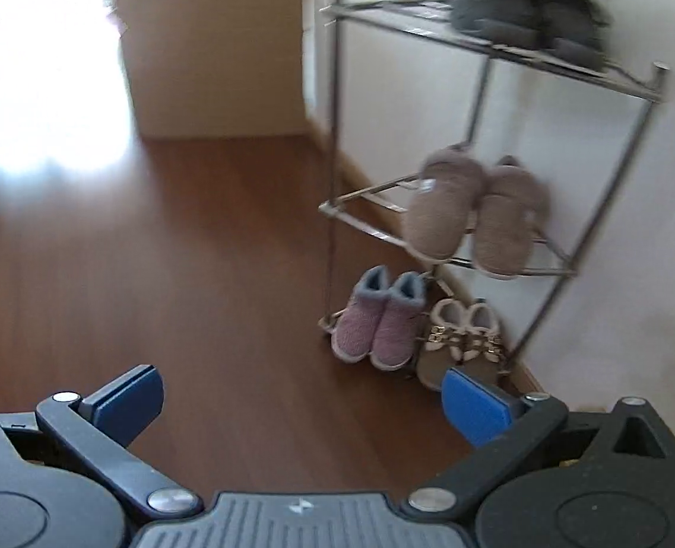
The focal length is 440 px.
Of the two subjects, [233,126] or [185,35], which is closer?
[185,35]

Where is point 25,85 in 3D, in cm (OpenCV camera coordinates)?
(-210.3, -129.5, 227.9)

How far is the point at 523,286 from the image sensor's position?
38.70 inches

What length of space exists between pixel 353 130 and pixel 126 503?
1.521m

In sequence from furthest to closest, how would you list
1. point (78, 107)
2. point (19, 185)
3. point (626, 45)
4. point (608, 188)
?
1. point (78, 107)
2. point (19, 185)
3. point (608, 188)
4. point (626, 45)

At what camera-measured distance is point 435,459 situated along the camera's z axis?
0.983 meters

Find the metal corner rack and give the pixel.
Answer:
[484,53]

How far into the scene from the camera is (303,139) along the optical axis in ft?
5.913

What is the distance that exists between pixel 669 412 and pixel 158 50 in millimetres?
1979

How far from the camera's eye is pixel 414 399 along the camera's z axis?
3.560 ft

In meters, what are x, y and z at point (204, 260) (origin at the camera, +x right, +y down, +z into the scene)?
(-0.413, -0.042, 1.344)

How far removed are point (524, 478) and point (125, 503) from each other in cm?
6.7

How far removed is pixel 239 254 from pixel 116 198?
59.5cm

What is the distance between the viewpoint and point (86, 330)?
45.18 inches

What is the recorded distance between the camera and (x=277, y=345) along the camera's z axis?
116.8 cm

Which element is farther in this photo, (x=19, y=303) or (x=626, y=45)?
(x=19, y=303)

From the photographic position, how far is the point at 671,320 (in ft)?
2.044

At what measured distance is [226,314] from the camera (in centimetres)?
122.4
